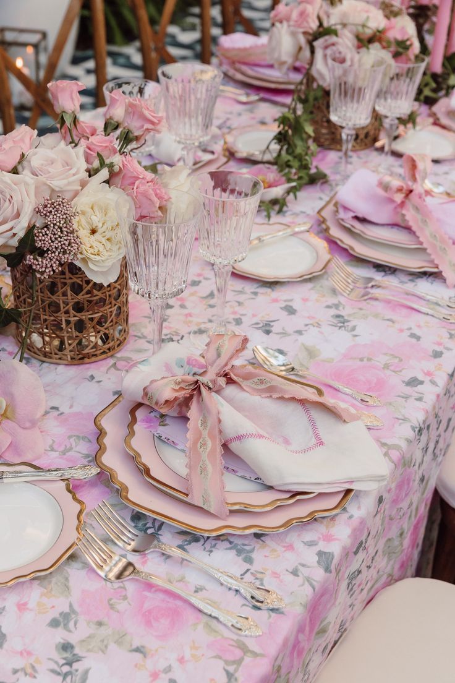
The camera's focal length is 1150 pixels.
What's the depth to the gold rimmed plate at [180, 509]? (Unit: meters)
Around 1.14 metres.
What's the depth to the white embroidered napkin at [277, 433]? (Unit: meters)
Around 1.22 metres.
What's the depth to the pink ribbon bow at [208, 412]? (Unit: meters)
Around 1.18 metres.
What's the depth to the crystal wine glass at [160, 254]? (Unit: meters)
Around 1.25 metres.
